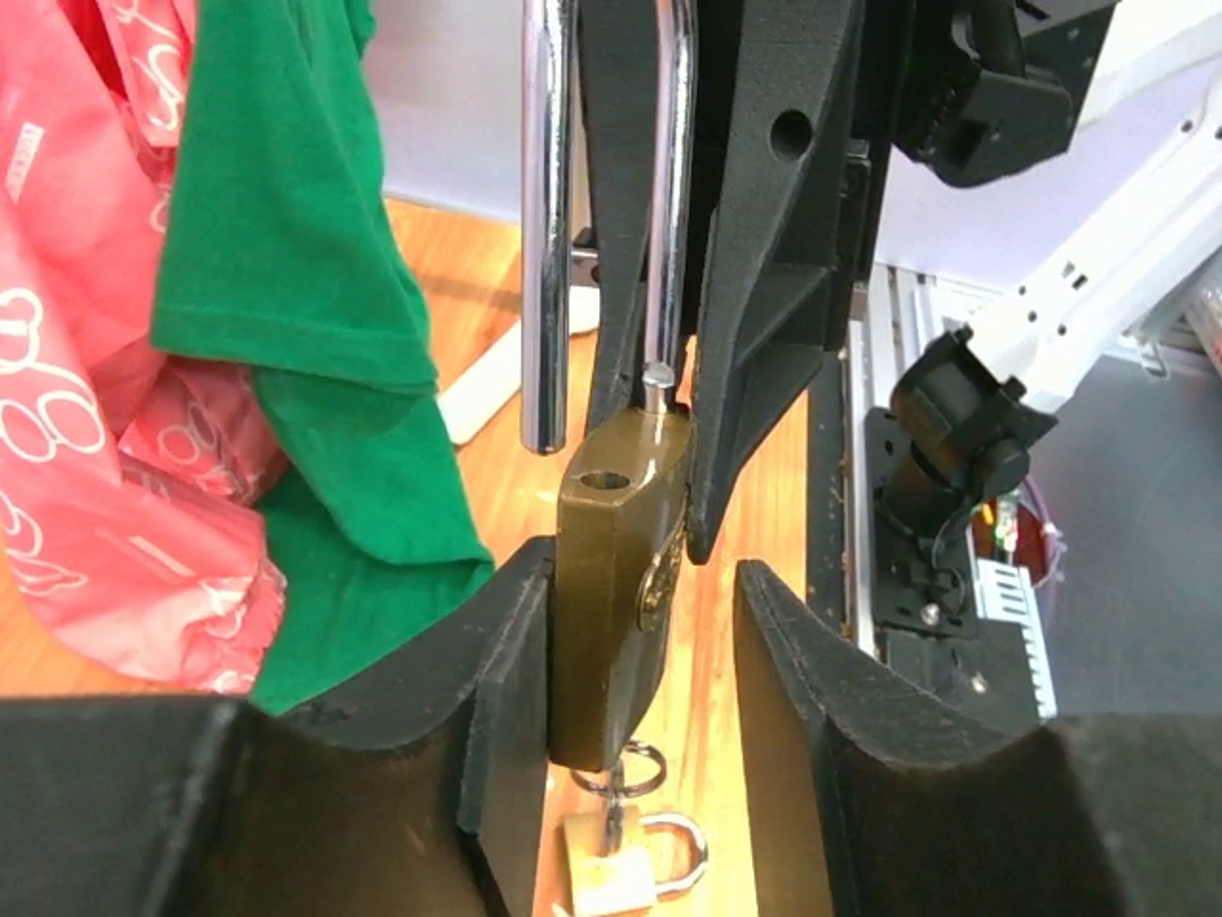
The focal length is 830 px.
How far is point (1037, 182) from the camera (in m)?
0.724
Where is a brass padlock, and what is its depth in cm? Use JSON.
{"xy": [619, 511], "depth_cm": 11.3}
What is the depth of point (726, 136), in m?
0.160
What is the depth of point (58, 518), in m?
0.304
